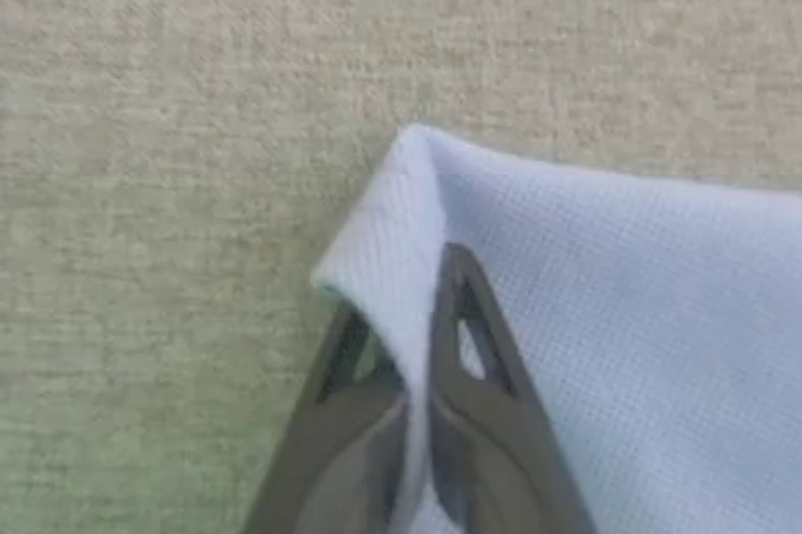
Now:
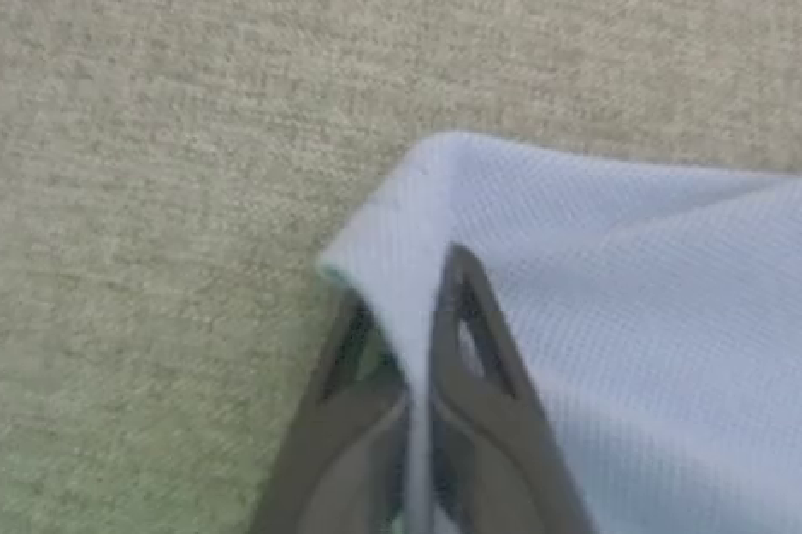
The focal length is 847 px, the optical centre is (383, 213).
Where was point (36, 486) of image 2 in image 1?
out of view
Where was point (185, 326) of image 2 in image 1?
out of view
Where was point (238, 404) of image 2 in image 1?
out of view
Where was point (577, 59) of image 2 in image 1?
[10, 120]
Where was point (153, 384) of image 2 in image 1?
out of view
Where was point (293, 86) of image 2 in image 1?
out of view
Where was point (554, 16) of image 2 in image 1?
out of view
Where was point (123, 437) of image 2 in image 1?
out of view
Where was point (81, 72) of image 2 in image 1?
out of view
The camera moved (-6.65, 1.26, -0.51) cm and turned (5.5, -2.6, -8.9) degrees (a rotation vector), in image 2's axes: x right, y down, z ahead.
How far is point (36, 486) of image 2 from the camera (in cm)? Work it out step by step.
Same point in image 1: out of view, so can't triangulate
Depth ≈ 9.2 cm
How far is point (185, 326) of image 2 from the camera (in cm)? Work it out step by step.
Same point in image 1: out of view, so can't triangulate
Depth ≈ 9.8 cm
